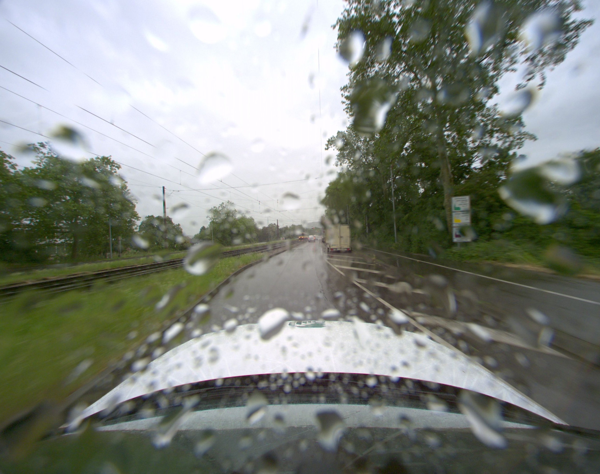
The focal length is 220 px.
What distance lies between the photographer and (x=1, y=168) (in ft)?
60.0

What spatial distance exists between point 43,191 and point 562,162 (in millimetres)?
63643

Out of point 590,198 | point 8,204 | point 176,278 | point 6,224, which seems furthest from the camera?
point 590,198

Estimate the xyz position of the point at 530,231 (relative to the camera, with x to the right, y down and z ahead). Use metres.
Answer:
(9.94, -0.18, 9.85)

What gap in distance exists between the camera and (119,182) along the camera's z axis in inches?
1239

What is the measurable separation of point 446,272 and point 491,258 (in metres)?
2.47

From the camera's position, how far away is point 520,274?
990 centimetres

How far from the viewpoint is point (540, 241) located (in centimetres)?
961

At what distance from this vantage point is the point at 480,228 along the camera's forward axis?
433 inches

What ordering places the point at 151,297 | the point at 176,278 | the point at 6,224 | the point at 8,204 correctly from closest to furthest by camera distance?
the point at 151,297
the point at 176,278
the point at 8,204
the point at 6,224

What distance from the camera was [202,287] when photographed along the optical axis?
5.96m

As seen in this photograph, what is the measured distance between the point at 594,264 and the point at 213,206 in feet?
232

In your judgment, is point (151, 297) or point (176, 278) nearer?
point (151, 297)

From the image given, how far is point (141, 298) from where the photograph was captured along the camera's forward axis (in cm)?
425

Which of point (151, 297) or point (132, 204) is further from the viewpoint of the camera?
point (132, 204)

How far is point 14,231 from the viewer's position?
2235 centimetres

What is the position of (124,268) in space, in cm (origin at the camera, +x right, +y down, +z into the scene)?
(-976, 177, 1216)

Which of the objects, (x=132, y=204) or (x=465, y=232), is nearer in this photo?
(x=465, y=232)

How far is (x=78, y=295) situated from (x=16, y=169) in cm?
2845

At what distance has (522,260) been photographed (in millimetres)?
8247

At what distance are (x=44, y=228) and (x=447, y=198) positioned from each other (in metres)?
40.3

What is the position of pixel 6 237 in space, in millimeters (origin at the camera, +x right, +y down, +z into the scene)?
(-29782, 188, 22450)

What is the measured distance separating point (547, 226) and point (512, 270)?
7.75 feet
